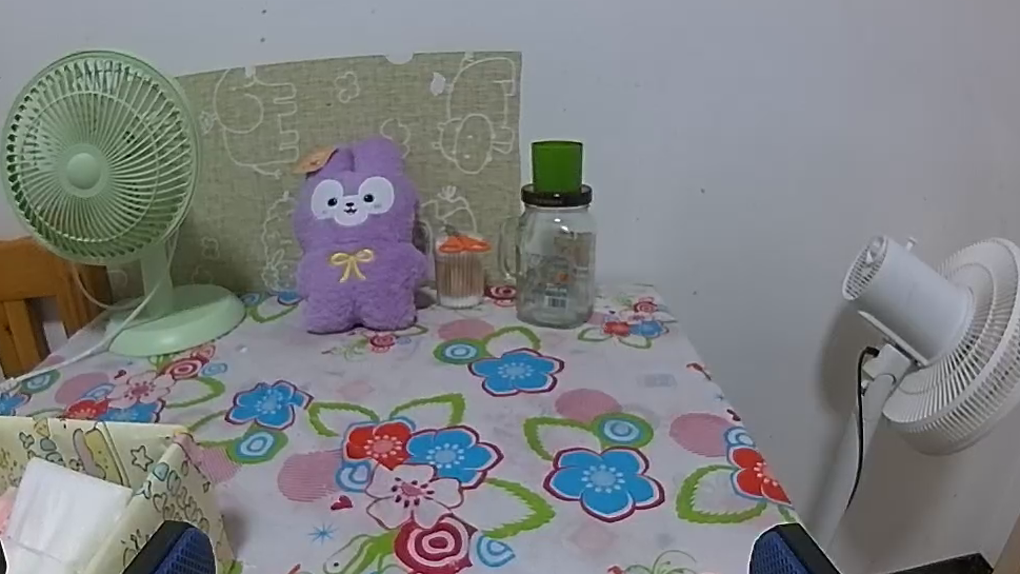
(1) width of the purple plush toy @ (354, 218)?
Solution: Somewhere near 12.9 centimetres.
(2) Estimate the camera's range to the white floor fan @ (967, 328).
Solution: About 61.9 centimetres from the camera.
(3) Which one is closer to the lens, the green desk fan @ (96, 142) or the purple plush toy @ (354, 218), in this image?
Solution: The green desk fan is in front.
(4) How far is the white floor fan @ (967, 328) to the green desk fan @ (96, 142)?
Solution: Around 97.1 centimetres.
